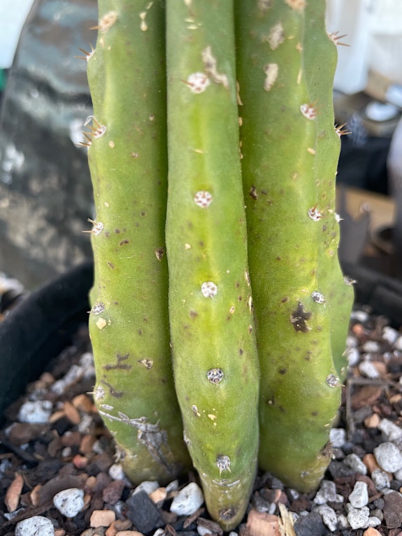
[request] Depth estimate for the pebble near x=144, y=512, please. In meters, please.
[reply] 0.255 meters or so.
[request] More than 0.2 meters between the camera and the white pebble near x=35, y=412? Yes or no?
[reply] yes
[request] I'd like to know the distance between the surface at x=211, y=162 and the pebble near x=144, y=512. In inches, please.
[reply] 4.8 inches or so.
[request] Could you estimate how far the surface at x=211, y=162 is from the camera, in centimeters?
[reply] Maybe 20.4 centimeters.
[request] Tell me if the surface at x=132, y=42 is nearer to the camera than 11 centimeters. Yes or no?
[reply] no
